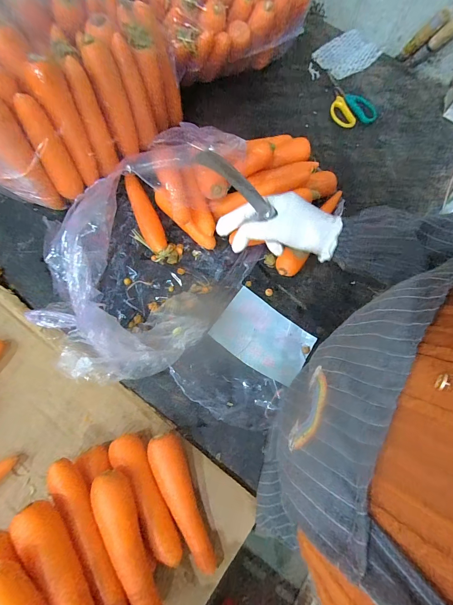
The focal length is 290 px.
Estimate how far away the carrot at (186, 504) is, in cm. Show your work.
Endpoints: (161, 435), (203, 572)
Actual size ≈ 17.7 cm
Apparent size = √((203 - 161)² + (572 - 435)²) = 143 px
Depth = focal length × actual size / apparent size = 290 × 17.7 / 143 = 35.9 cm
